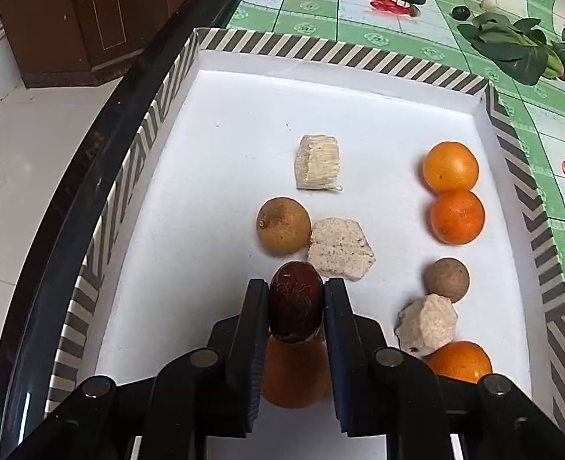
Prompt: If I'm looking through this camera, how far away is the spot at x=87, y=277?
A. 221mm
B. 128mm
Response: B

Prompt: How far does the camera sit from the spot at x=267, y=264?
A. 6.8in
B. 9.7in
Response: A

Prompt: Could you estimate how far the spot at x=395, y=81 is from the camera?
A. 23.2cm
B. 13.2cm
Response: A

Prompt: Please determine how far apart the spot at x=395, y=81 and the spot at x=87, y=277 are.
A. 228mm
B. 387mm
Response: A

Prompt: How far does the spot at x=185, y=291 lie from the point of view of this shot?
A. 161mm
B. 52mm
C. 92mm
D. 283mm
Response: A

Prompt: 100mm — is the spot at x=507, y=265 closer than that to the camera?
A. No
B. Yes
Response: A

